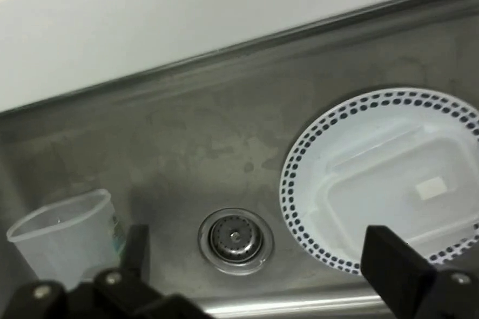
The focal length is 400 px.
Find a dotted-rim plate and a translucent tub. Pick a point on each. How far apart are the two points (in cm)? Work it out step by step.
Dotted-rim plate: at (291, 199), depth ~ 54.5 cm
Translucent tub: at (69, 243), depth ~ 52.6 cm
Gap in the image plane ~ 30.4 cm
Depth gap = 54.5 - 52.6 = 1.9 cm
Total distance = sqrt(gap in the image plane**2 + depth gap**2) = sqrt(30.4**2 + 1.9**2) = 30.5 cm
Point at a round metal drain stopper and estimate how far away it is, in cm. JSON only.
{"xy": [236, 237], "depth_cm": 59.6}
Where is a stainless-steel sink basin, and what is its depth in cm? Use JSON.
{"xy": [188, 140], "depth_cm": 54.3}
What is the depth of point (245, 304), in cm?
63.9
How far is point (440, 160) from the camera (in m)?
0.485
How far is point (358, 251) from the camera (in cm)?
55.5
